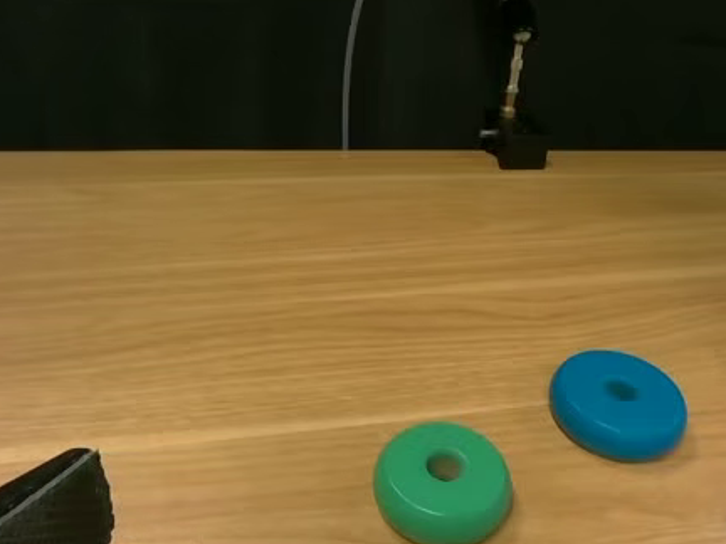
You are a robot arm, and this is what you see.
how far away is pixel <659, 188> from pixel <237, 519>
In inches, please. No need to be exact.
19 inches.

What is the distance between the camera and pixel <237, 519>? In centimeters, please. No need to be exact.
27 centimeters.

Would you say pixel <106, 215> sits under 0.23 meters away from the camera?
No.

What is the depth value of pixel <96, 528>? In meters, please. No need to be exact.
0.08 meters.

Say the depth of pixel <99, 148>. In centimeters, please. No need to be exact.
65 centimeters.

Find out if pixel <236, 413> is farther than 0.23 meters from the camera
Yes.

